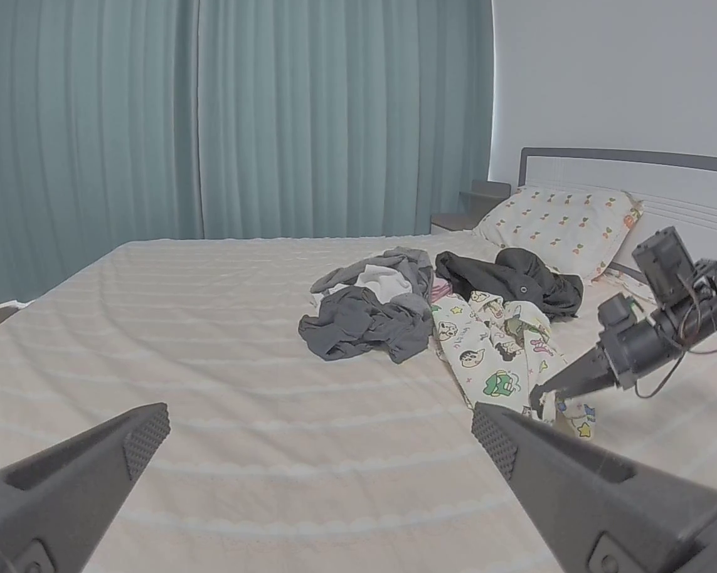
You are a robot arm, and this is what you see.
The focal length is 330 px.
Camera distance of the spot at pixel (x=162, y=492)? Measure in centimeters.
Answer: That's 29.4cm.
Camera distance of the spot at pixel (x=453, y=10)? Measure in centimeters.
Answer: That's 145.2cm.
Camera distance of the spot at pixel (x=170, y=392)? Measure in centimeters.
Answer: That's 44.8cm.
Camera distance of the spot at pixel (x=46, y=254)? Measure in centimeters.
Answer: That's 130.2cm.
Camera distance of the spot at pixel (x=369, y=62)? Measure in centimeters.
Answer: That's 143.5cm.
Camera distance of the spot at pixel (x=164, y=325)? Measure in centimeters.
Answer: That's 63.6cm.
